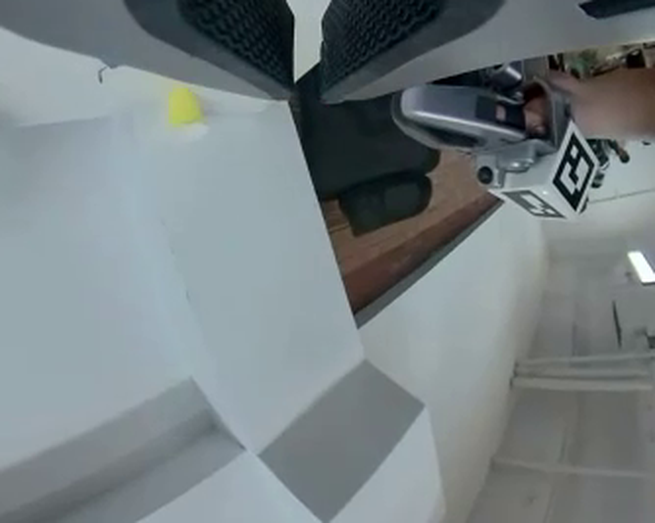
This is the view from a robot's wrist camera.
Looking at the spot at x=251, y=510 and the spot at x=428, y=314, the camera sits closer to the spot at x=251, y=510.
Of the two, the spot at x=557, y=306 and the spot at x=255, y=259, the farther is the spot at x=557, y=306.
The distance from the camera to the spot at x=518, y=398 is 221.5 centimeters.
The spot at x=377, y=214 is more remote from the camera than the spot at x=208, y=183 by 43.8 centimeters.
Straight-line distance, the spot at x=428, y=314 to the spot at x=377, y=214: 53.1 centimeters.
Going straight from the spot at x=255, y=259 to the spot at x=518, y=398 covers 269.2 centimeters.
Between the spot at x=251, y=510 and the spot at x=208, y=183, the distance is 72.7 centimeters.
